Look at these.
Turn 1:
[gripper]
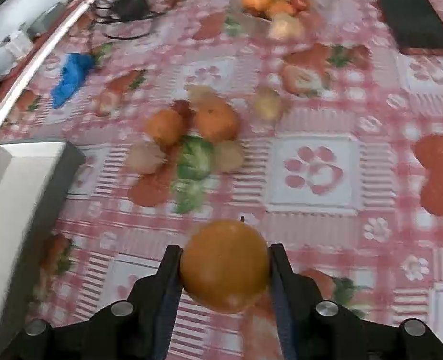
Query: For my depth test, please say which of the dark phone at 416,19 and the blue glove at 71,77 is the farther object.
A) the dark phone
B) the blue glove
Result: B)
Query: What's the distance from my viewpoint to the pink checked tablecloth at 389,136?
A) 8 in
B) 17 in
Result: A)
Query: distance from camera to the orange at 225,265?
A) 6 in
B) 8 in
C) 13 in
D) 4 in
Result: D)
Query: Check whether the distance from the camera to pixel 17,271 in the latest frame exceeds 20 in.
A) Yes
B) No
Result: B)
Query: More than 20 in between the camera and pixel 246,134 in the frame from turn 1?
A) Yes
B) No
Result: B)
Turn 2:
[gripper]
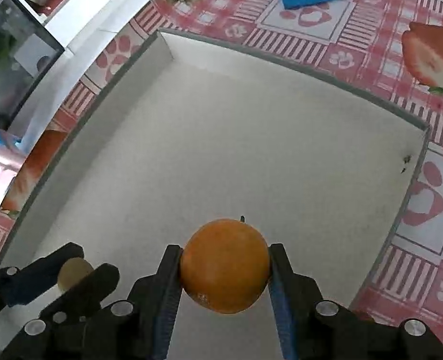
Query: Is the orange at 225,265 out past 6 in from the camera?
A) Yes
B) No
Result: B)
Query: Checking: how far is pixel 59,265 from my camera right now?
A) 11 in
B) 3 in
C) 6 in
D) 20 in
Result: C)
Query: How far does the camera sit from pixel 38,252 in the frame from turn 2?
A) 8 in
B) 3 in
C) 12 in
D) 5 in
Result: A)
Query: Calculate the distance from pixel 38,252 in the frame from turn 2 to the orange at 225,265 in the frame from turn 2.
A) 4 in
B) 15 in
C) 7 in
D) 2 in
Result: C)
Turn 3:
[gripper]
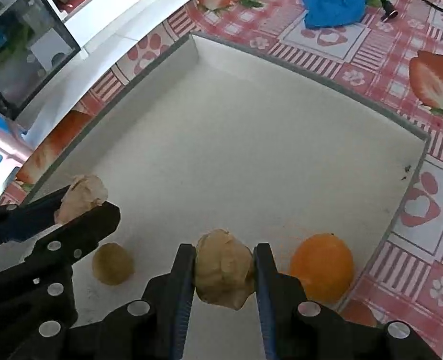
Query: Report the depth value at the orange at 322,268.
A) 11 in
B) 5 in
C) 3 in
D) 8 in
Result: B)
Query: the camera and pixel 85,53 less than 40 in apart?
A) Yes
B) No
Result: B)
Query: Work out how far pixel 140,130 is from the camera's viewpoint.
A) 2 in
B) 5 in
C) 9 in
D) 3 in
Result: C)
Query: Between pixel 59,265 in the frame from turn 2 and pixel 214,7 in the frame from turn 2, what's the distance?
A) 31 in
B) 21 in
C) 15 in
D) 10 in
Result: D)
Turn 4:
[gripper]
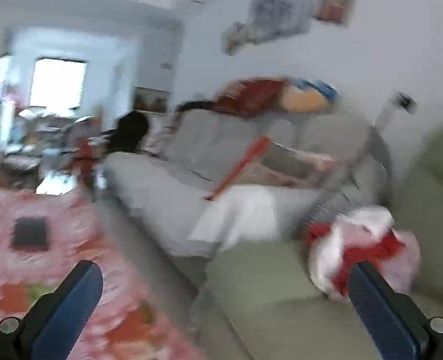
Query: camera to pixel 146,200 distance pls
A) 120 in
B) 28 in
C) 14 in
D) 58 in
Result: D)
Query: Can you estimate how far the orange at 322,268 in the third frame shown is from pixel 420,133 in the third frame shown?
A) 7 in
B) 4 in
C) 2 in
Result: B)
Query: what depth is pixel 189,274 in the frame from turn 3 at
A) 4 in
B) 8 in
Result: A)
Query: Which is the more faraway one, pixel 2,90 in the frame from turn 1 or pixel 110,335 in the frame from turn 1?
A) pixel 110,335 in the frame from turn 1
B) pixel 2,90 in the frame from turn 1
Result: B)
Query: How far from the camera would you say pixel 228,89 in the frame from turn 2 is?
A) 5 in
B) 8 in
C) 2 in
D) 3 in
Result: B)
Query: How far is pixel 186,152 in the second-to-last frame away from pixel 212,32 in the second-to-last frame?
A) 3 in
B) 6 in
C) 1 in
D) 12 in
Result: B)
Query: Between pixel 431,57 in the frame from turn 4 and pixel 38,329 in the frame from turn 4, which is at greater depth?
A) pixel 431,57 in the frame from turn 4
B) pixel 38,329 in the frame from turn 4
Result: A)
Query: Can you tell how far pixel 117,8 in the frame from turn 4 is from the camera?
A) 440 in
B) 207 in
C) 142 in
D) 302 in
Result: C)
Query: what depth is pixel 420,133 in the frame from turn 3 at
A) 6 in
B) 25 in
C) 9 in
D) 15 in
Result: A)
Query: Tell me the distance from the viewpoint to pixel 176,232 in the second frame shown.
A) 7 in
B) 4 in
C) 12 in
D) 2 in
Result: A)
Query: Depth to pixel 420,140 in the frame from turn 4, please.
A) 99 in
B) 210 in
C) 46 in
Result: C)
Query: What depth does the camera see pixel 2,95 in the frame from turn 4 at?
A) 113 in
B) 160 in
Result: B)
